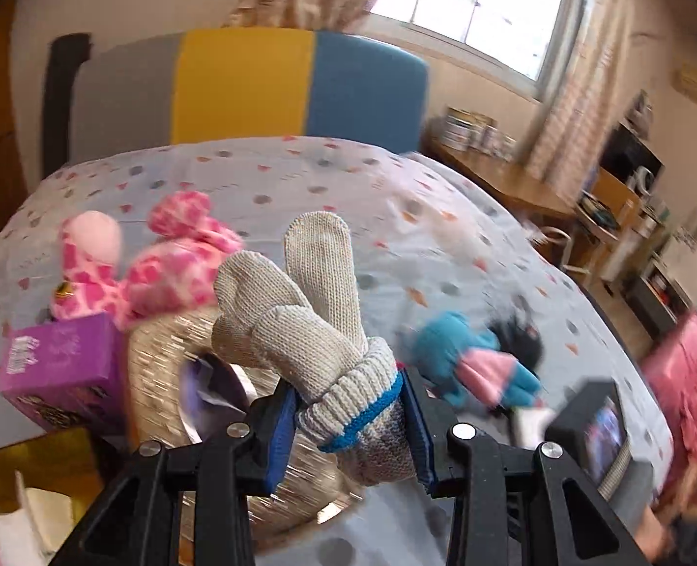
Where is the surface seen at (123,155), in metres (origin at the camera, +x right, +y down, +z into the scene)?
(-0.567, -0.329, 0.554)

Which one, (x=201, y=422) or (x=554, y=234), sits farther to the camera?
(x=554, y=234)

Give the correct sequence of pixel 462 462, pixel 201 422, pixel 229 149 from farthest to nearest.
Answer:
1. pixel 229 149
2. pixel 201 422
3. pixel 462 462

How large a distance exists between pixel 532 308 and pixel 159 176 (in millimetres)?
722

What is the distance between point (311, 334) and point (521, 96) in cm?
164.8

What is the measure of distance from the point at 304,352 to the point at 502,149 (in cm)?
149.1

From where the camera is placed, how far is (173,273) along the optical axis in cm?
18.7

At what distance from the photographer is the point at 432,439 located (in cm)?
7.4

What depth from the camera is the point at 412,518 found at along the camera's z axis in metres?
0.199

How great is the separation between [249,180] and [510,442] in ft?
1.961

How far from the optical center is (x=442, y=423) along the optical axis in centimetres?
8.1

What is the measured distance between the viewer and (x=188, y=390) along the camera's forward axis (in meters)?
0.149

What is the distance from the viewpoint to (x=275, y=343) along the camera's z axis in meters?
0.098

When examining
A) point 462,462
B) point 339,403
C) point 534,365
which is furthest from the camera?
point 534,365

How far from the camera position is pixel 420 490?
0.220m

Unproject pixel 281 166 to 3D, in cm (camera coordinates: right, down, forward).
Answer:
(-14.1, -24.7, 59.4)

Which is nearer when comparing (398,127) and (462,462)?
(462,462)

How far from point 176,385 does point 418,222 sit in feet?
1.472

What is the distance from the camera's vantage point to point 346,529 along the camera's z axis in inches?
7.23

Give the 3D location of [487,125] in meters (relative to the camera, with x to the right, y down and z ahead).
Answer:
(0.622, -0.716, 1.124)

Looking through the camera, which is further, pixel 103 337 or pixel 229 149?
pixel 229 149

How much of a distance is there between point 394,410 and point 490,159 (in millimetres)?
1346

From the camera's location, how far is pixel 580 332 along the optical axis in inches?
17.30
